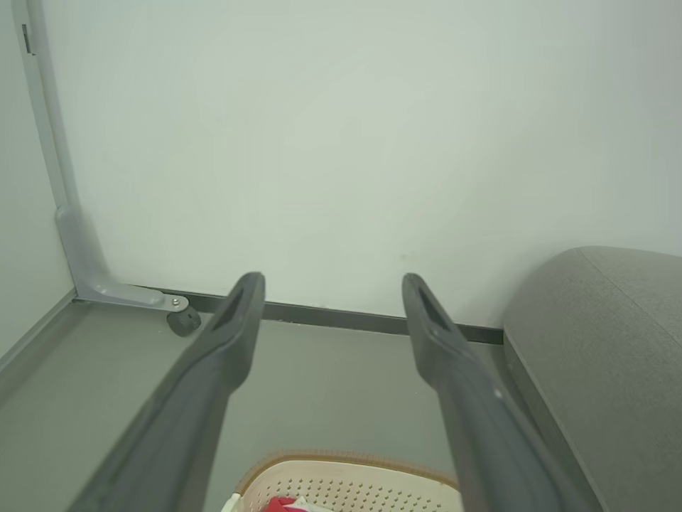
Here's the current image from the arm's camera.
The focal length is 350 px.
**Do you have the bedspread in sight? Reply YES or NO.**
NO.

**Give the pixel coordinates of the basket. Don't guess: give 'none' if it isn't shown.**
[342, 479]

